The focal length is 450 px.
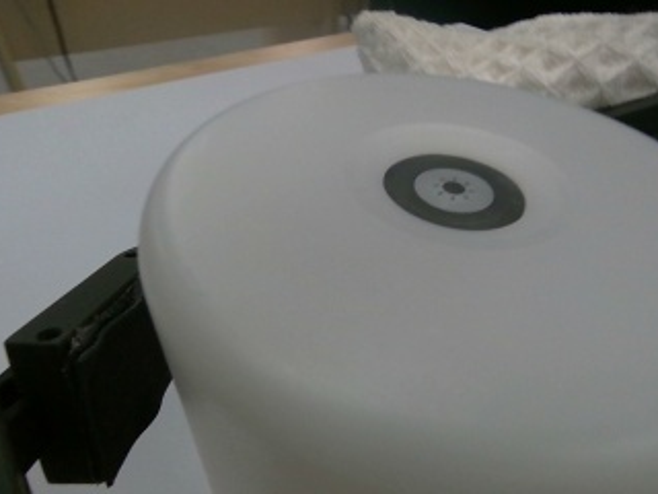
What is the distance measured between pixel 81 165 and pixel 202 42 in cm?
151.3

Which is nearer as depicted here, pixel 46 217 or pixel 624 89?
pixel 624 89

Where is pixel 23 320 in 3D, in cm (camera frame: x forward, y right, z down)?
(19.4, -12.8, 3.1)

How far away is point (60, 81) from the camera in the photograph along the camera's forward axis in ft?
4.681

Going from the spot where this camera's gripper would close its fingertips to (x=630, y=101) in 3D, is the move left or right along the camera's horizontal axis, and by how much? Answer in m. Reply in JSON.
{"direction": "right", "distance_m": 0.068}

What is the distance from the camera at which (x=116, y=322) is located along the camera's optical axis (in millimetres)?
73

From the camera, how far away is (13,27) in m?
1.301

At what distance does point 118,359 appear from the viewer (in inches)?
2.94

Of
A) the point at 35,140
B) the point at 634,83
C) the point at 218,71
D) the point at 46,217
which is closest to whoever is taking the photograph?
the point at 634,83

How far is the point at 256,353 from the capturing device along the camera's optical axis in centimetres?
4.5

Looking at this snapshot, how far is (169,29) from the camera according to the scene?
1517 millimetres

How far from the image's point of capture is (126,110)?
0.344m

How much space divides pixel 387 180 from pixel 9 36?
1650mm

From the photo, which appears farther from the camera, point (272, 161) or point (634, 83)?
point (634, 83)

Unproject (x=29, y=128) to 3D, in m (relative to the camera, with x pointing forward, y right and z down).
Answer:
(0.317, -0.205, -0.081)

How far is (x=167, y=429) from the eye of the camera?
0.521 feet

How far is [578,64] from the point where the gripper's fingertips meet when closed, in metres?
0.080

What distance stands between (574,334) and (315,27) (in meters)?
2.025

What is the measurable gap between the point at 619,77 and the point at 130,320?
0.139 meters

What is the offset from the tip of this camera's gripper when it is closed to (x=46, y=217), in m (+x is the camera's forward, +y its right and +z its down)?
(0.135, -0.167, -0.018)

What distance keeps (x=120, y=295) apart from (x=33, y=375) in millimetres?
17

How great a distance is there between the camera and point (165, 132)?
0.319 m

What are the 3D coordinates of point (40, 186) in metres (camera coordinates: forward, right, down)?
(0.267, -0.166, -0.035)

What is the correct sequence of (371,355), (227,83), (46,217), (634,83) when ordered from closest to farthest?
(371,355) → (634,83) → (46,217) → (227,83)

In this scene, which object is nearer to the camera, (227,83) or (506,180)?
(506,180)

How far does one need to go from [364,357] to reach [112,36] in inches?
65.83

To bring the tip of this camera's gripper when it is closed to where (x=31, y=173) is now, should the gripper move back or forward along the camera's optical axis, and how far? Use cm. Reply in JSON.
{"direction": "forward", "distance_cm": 16.5}
